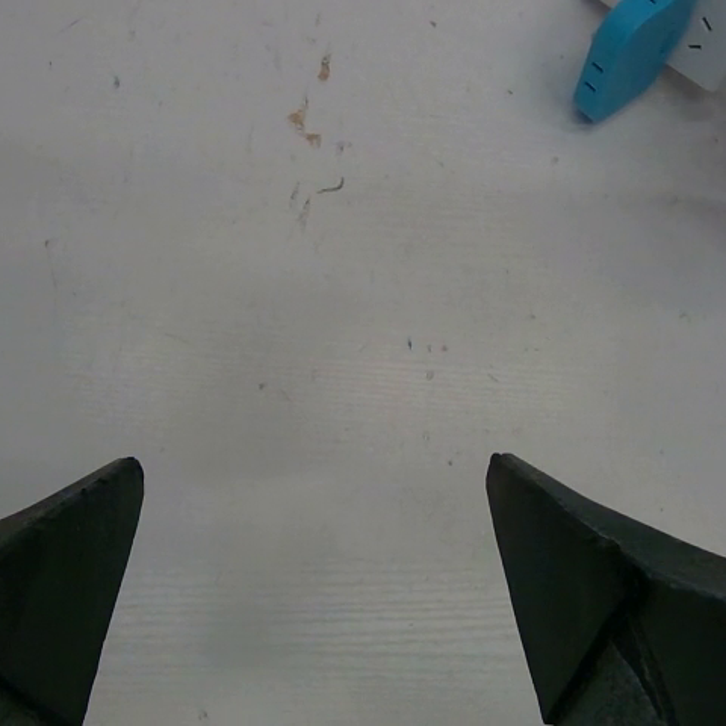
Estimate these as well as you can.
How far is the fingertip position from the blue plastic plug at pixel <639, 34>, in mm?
The gap is 263 mm.

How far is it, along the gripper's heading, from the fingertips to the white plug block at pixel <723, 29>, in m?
Approx. 0.235 m.

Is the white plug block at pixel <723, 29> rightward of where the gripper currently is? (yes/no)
yes

